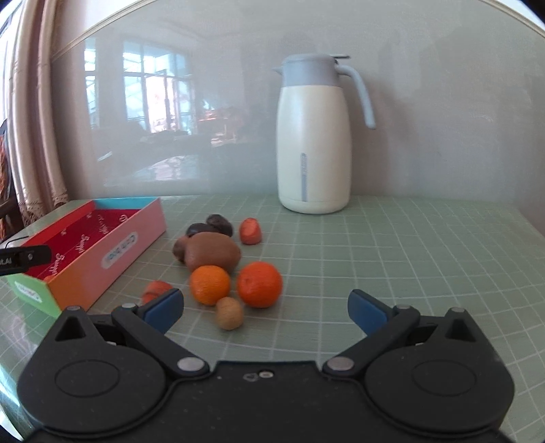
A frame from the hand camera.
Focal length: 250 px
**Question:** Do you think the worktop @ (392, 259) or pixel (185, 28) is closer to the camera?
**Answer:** The worktop @ (392, 259)

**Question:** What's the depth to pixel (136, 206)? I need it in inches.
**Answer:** 15.0 inches

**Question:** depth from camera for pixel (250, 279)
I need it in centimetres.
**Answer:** 21.4 centimetres

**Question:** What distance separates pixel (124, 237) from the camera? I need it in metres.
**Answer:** 0.283 metres

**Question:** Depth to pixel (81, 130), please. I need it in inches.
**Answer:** 22.8 inches

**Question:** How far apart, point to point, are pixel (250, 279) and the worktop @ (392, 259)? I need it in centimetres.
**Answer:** 17.5 centimetres

